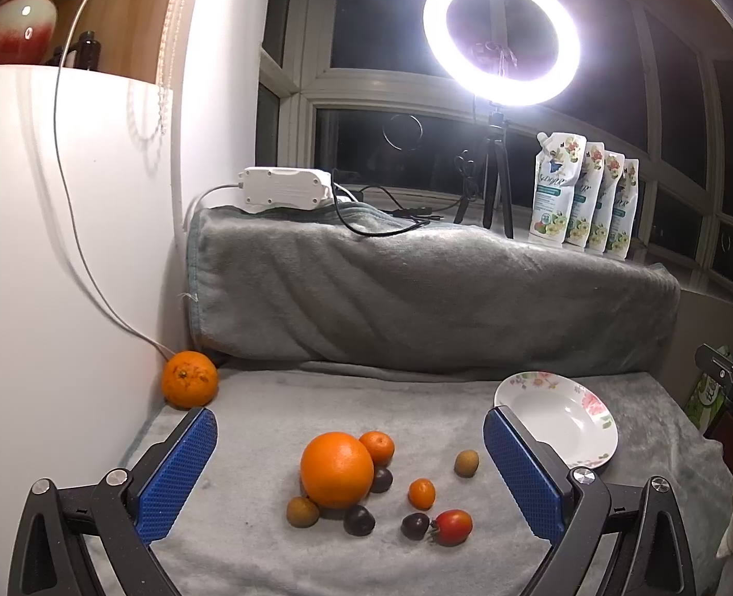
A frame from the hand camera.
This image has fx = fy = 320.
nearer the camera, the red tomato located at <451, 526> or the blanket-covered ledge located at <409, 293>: red tomato
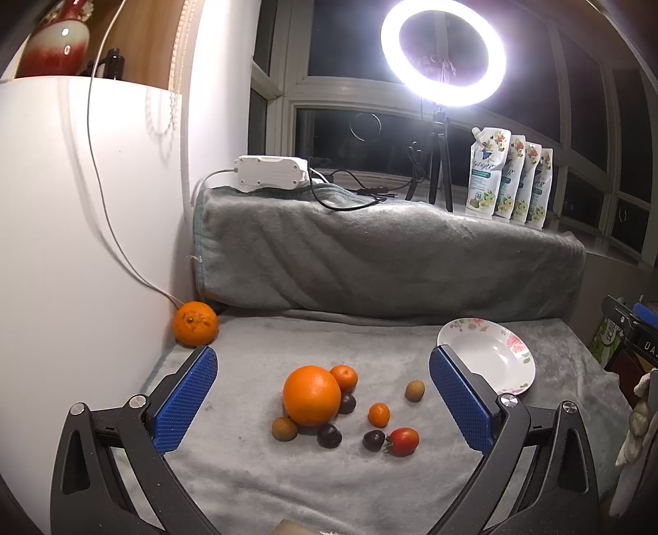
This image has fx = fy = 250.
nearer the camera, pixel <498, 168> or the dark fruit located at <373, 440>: dark fruit located at <373, 440>
